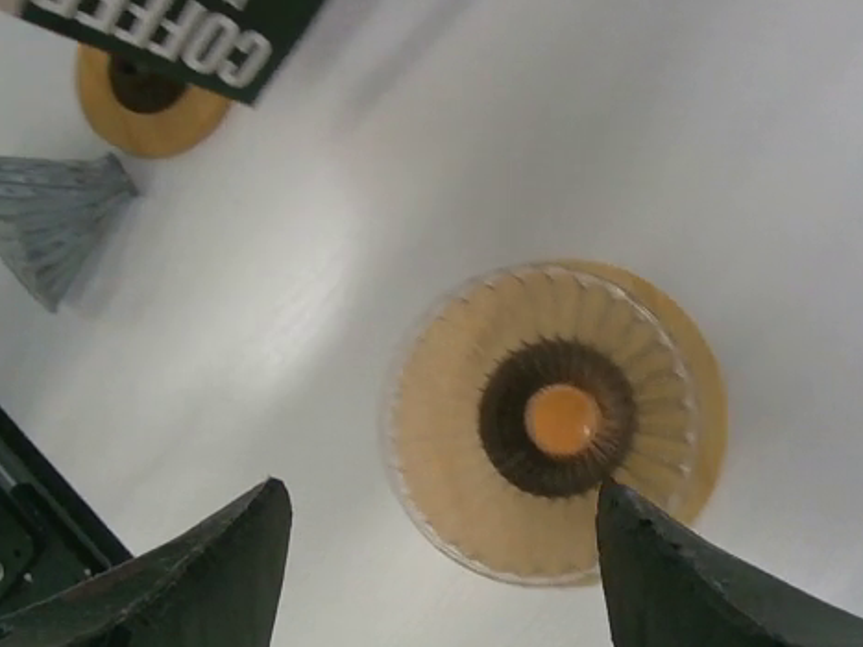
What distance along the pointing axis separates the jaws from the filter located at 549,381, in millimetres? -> 98mm
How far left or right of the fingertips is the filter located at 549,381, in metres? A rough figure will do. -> right by 0.04m
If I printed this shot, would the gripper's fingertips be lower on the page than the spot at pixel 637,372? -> yes
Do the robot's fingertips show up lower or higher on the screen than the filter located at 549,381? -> lower
